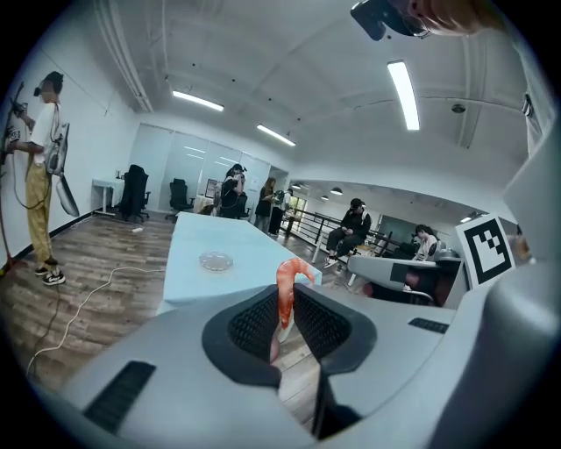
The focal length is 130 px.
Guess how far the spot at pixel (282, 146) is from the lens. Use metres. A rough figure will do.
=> Roughly 4.77 m from the viewpoint.
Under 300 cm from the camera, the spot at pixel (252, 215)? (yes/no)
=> No
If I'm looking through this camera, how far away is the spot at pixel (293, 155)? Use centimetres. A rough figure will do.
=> Somewhere near 517 cm.
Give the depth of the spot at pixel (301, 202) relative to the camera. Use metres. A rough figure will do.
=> Its depth is about 5.70 m.
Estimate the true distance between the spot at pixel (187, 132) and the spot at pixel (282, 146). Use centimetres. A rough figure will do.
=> Straight line: 335 cm.
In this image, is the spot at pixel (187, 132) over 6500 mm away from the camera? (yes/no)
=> No
